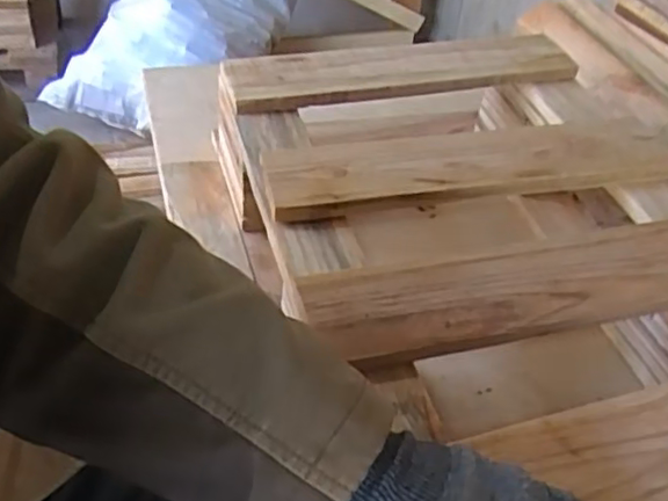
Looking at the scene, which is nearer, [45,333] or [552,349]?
[45,333]

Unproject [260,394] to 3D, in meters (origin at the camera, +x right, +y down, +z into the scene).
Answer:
(-0.031, 0.060, 0.288)

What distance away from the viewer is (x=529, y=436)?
1.217 ft

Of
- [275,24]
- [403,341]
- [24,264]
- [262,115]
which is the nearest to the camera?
[24,264]

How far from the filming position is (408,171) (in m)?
0.53

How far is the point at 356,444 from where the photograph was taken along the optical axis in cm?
28.4

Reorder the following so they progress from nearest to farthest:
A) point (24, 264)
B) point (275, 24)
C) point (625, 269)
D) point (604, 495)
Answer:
1. point (24, 264)
2. point (604, 495)
3. point (625, 269)
4. point (275, 24)

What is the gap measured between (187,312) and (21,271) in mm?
68

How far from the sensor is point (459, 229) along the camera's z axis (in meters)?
0.72

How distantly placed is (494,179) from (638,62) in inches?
19.48

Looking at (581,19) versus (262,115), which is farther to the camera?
(581,19)

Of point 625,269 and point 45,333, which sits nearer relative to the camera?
point 45,333

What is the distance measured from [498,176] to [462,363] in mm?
157

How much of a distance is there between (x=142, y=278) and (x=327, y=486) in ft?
0.39

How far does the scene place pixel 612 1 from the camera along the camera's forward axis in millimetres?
1047

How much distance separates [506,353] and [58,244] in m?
0.40

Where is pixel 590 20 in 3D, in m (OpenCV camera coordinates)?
(0.372, -0.333, 0.992)

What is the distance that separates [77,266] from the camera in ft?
0.96

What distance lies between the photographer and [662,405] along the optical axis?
393mm

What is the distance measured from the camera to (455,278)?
1.494ft

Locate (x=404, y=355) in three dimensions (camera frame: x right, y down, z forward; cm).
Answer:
(4.2, 6.3, 41.6)

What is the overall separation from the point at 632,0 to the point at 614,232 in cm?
66.2

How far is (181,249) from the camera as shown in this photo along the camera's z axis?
0.32 m
